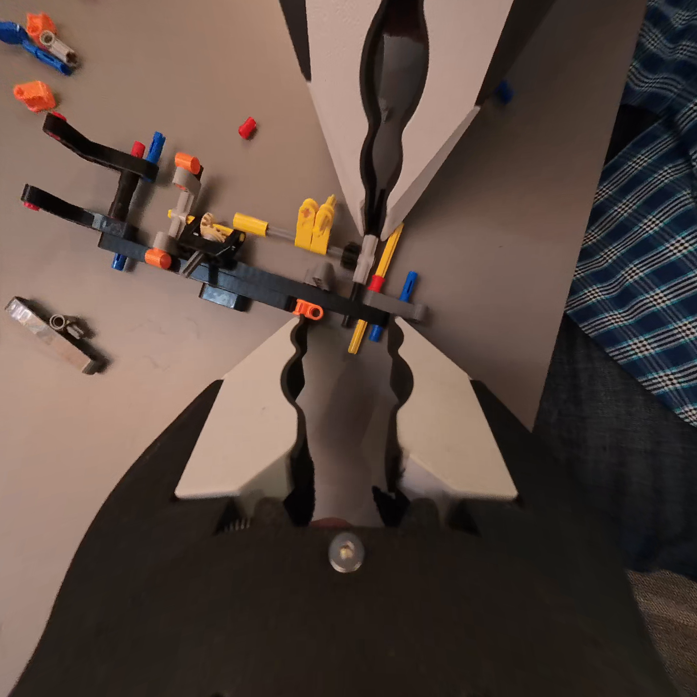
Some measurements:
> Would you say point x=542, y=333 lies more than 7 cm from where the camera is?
Yes
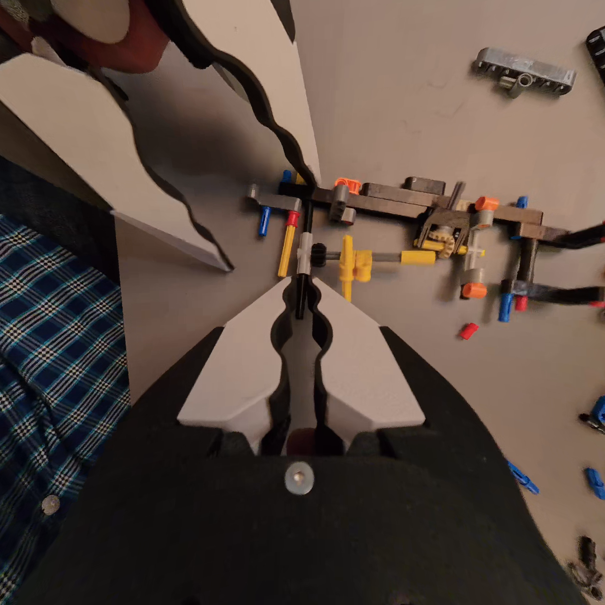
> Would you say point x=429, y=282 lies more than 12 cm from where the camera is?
Yes
